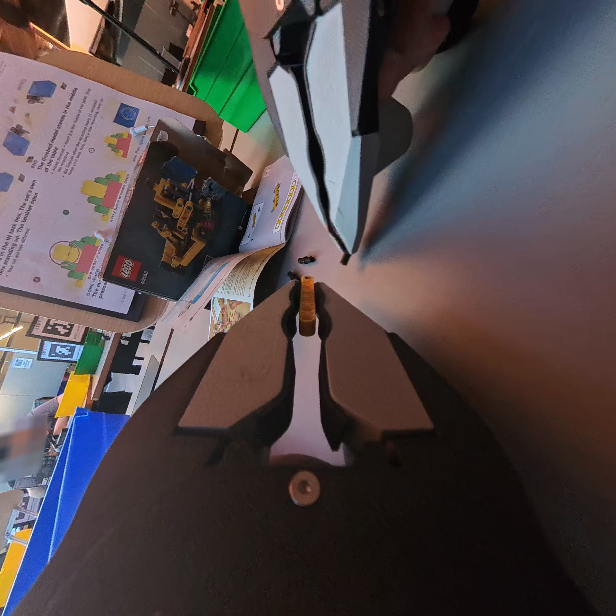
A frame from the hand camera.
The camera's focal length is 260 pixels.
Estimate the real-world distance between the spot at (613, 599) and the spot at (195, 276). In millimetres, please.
Around 325 mm.
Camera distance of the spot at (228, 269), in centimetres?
The depth is 21.2 cm.
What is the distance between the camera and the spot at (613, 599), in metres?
Estimated at 0.066 m.
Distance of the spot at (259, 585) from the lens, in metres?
Around 0.039 m.
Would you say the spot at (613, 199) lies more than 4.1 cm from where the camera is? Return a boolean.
true
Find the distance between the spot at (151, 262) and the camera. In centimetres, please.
Roughly 26.1 cm from the viewpoint.
